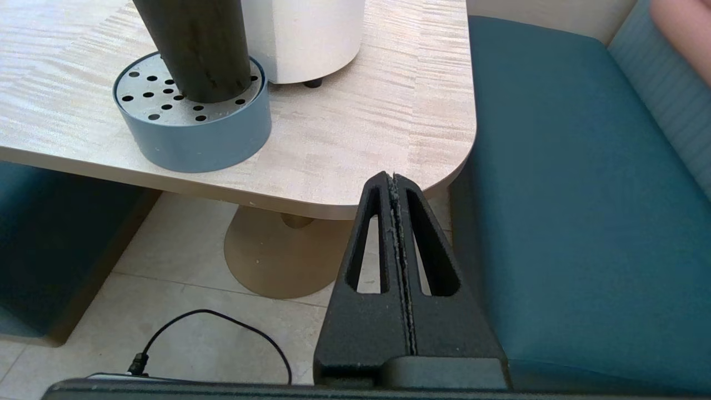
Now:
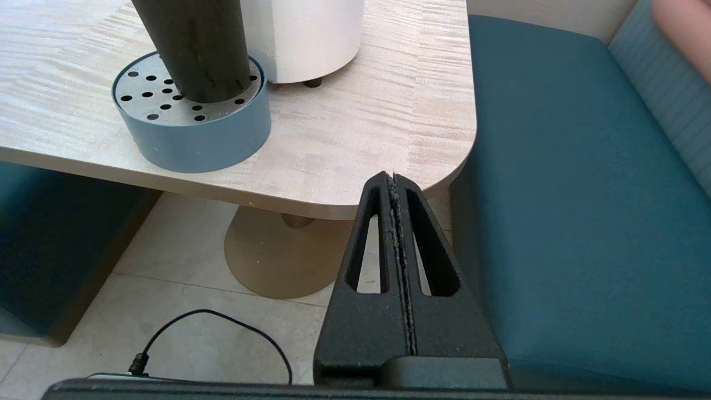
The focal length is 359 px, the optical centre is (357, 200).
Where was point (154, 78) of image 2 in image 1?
[155, 78]
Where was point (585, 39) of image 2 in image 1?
[584, 40]
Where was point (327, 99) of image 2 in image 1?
[327, 100]
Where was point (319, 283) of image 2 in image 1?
[319, 283]
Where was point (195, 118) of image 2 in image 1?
[196, 118]
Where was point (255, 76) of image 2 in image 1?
[256, 77]
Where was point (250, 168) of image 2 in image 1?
[250, 168]
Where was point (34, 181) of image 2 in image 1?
[34, 181]
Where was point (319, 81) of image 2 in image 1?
[319, 81]
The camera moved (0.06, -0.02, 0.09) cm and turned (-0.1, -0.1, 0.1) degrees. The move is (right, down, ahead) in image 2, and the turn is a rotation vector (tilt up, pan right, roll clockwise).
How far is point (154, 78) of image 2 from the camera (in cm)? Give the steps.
Match in image 1: (155, 78)
Lens distortion: small
Without the rotation = (155, 78) rotated by (0.1, 0.1, -0.1) degrees = (155, 78)
Shift in x = 155 - 154 = 1 px, too small to triangulate
Depth by eye ≈ 30.2 cm
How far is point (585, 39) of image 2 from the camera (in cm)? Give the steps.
Match in image 1: (584, 40)
Lens distortion: small
Without the rotation = (584, 40) rotated by (0.1, 0.1, -0.1) degrees = (585, 39)
Shift in x = 585 - 585 = 0 px, too small to triangulate
Depth by eye ≈ 115.2 cm
